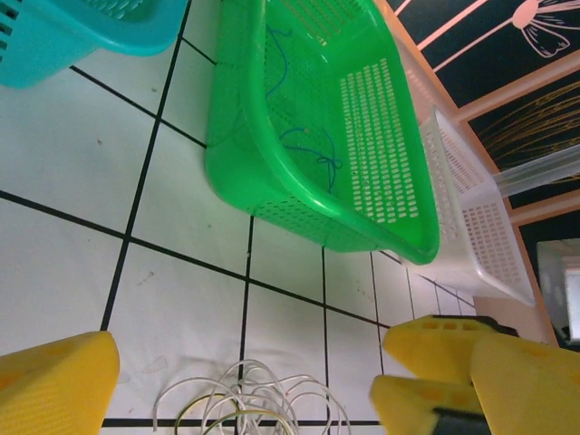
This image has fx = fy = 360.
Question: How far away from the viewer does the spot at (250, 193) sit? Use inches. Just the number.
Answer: 10.3

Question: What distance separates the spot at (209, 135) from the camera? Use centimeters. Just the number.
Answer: 28.9

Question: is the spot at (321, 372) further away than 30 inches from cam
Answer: no

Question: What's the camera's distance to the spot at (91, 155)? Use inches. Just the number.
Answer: 8.7

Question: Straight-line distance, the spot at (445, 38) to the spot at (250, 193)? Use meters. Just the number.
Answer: 0.451

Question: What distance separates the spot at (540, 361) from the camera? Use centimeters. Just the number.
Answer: 7.4

